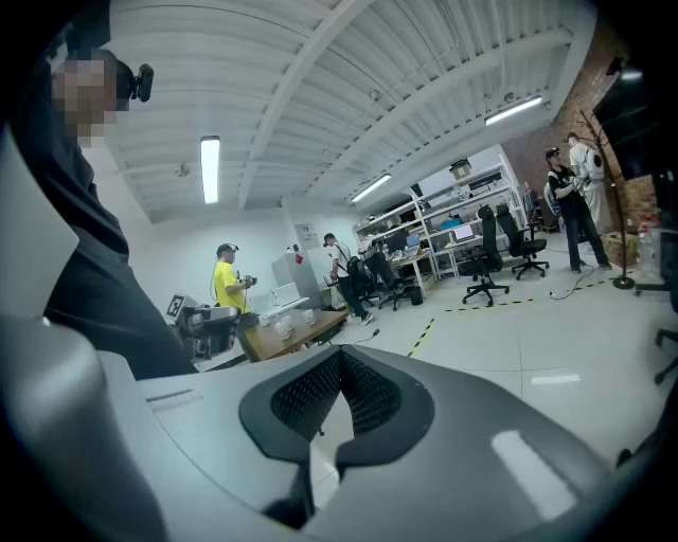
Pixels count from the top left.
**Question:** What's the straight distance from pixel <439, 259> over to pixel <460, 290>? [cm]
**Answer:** 133.8 centimeters

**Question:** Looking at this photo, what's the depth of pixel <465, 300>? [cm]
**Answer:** 178.4 centimeters

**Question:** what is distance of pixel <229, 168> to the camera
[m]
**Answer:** 1.885 meters

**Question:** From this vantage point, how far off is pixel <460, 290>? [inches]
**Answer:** 87.2 inches

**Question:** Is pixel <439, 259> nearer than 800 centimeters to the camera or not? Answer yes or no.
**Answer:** yes

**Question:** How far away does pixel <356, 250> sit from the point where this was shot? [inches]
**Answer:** 176.9 inches

